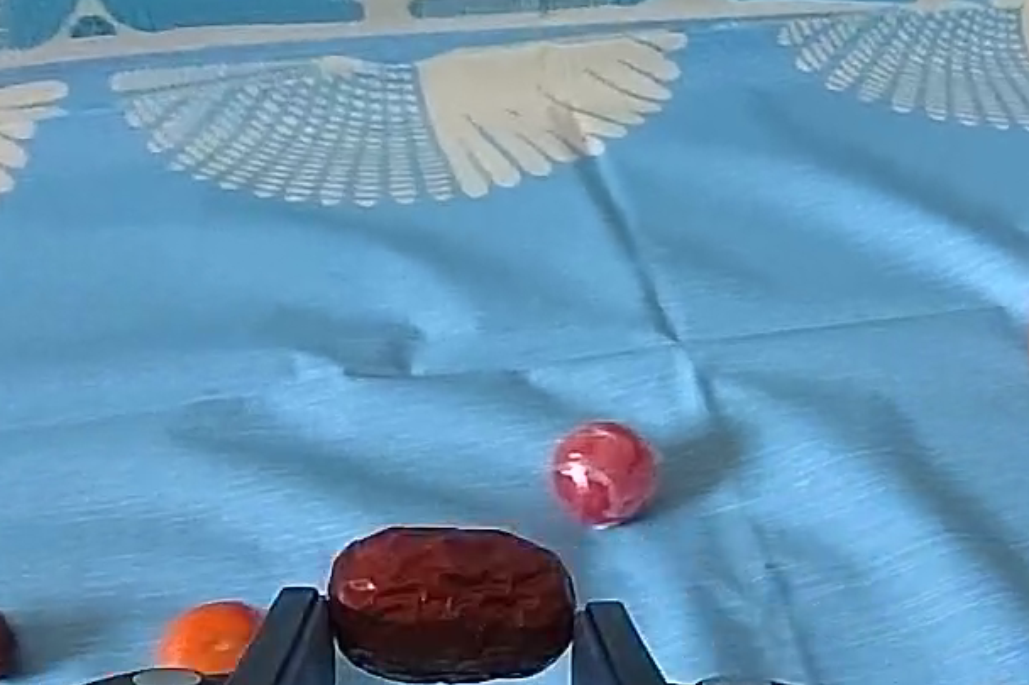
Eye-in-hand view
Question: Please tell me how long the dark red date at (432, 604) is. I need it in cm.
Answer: About 2.7 cm, I think.

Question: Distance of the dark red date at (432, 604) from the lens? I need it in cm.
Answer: The camera is 13.7 cm from the dark red date at (432, 604).

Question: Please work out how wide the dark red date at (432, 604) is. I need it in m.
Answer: Approximately 0.018 m.

